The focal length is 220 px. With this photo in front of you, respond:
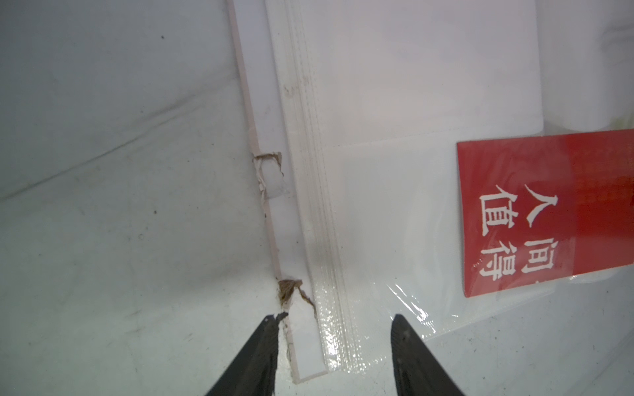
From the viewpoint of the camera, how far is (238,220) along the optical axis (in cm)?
11.5

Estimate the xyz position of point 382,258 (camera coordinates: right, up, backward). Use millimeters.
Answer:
(33, -34, -132)

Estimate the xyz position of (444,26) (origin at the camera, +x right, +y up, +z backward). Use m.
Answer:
(0.069, 0.095, -0.131)

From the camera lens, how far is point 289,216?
12.0 centimetres

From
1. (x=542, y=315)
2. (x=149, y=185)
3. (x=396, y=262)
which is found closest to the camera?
(x=149, y=185)

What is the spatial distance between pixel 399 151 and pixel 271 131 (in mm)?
72

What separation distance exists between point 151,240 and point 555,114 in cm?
26.0

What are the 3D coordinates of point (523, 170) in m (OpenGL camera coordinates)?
(0.128, 0.017, -0.145)

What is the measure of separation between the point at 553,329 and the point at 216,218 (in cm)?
26.9

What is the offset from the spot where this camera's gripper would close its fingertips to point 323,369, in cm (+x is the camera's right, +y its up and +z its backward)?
(-0.2, -4.4, -3.6)

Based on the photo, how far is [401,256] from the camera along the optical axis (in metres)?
0.134

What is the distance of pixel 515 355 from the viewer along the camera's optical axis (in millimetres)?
173

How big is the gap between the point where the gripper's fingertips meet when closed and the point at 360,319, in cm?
4.7

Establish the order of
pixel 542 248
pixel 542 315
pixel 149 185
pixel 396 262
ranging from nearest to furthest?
pixel 149 185
pixel 396 262
pixel 542 248
pixel 542 315

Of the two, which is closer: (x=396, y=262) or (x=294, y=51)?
(x=294, y=51)

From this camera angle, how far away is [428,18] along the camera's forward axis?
0.420 feet

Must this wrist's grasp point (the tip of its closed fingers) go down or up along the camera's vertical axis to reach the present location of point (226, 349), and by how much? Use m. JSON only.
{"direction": "down", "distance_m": 0.024}

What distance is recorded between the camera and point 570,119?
15.9 centimetres

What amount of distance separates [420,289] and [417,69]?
12.3 cm

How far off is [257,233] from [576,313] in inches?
10.69

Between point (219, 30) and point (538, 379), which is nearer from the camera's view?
point (219, 30)

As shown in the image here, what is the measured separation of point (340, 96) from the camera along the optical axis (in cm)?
11.9

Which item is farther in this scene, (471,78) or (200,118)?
(471,78)

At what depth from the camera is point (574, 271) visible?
0.545 ft

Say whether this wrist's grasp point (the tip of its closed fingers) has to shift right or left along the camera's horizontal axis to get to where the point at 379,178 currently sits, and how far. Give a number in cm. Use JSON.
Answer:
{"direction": "right", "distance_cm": 3.0}

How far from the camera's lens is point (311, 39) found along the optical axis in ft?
0.376

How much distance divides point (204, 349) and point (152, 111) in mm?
113
